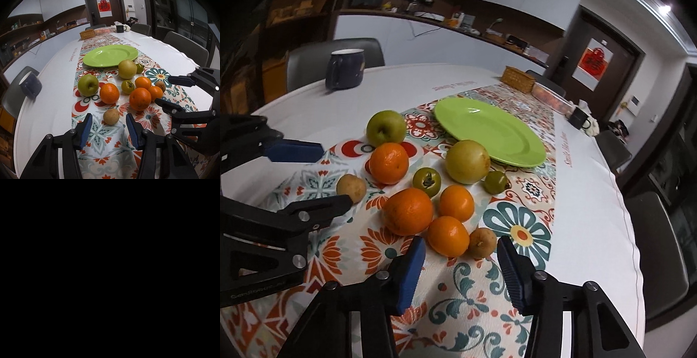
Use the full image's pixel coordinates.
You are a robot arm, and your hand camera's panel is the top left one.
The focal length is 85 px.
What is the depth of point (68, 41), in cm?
151.5
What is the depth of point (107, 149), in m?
0.115
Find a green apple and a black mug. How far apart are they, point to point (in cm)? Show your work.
Green apple: at (88, 85), depth ≈ 16.8 cm
Black mug: at (120, 28), depth ≈ 72.6 cm
Difference across the image ≈ 71.7 cm
Depth difference = 72.6 - 16.8 = 55.8 cm
Total distance = sqrt(difference across the image^2 + depth difference^2) = sqrt(71.7^2 + 55.8^2) = 90.9 cm
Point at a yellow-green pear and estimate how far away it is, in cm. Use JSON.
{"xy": [127, 69], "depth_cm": 18.5}
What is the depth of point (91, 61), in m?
0.297
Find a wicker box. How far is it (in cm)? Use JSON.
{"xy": [87, 33], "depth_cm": 72.6}
